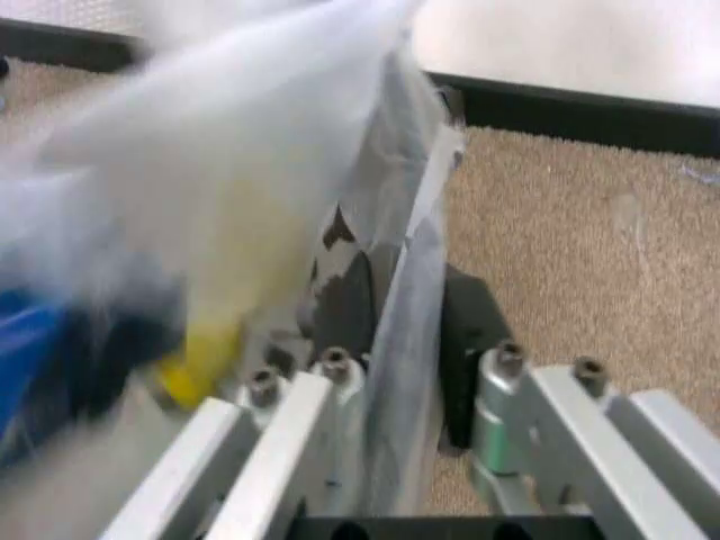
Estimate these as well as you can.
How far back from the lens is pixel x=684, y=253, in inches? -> approximately 15.2 in
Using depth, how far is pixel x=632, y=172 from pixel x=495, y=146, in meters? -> approximately 0.157 m
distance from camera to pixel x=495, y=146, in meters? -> approximately 0.450 m
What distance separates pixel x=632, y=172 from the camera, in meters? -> approximately 0.424 m
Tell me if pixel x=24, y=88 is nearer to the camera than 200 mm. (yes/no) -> no
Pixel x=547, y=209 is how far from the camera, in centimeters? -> approximately 41.6 cm
